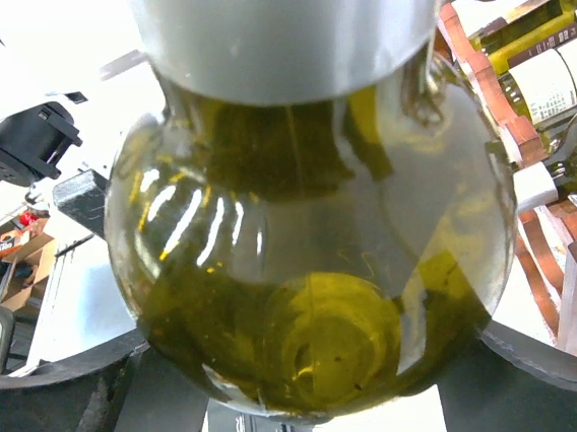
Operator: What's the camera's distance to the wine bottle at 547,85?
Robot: 0.405 m
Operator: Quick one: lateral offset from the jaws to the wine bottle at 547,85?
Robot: right: 0.231 m
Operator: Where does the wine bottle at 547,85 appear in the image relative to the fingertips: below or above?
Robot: above
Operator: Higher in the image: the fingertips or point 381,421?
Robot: the fingertips
